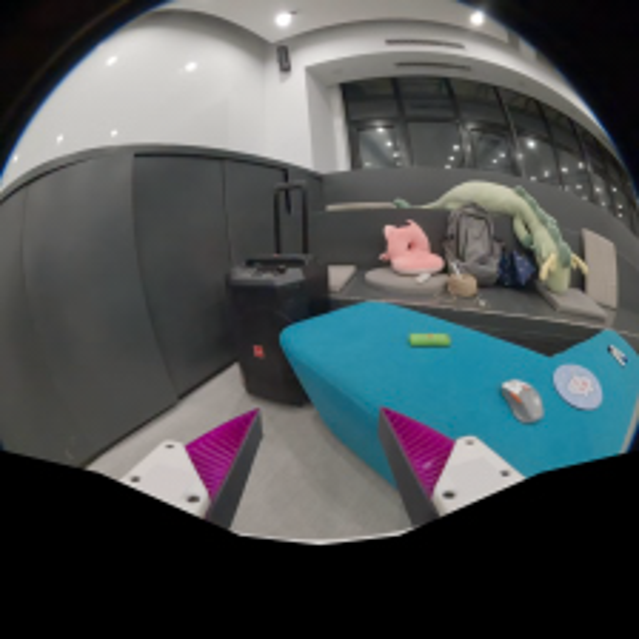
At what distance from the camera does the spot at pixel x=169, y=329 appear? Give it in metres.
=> 0.949 m
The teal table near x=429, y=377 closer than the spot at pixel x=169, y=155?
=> yes
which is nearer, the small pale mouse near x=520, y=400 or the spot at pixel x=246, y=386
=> the small pale mouse near x=520, y=400
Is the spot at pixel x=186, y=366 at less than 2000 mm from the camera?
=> yes
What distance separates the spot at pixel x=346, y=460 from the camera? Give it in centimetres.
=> 76.6 cm
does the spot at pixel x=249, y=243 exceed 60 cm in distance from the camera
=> yes
